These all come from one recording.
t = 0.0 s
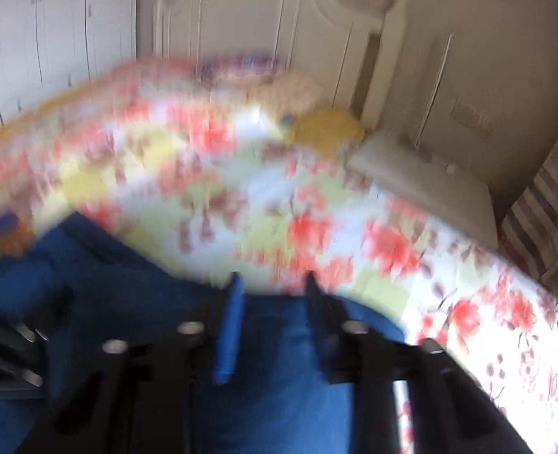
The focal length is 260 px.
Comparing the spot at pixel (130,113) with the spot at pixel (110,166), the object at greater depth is the spot at pixel (130,113).
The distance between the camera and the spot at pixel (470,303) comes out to 0.220 m.
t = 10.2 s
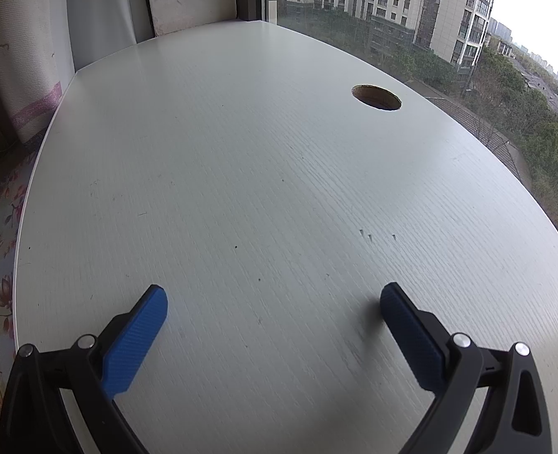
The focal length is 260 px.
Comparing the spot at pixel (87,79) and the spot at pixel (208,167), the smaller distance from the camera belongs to the spot at pixel (208,167).
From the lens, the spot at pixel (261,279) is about 0.124 m away.
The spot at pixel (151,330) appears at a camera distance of 0.091 m.
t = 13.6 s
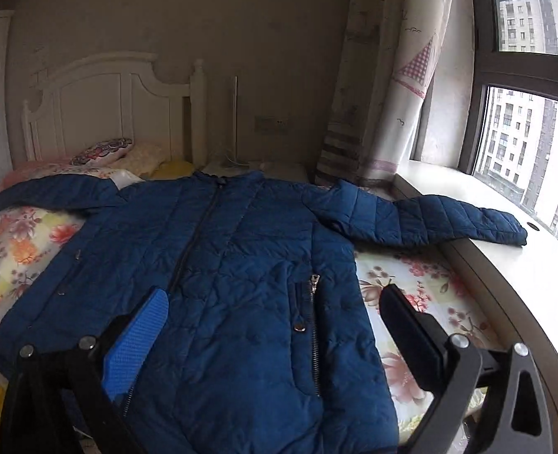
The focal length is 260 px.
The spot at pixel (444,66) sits 0.661 m from the camera.
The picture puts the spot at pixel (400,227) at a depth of 0.467 m.
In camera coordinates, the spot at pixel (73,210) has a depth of 0.467 m.
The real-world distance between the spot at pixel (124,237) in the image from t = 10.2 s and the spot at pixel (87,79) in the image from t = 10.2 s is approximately 0.397 m.
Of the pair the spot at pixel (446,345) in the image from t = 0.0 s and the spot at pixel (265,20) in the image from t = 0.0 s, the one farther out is the spot at pixel (265,20) in the image from t = 0.0 s.
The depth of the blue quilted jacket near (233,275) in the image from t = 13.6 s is 0.342 m.
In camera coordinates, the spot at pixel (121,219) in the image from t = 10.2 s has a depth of 0.143 m.
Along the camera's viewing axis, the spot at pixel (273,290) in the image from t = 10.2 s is 0.121 m out.
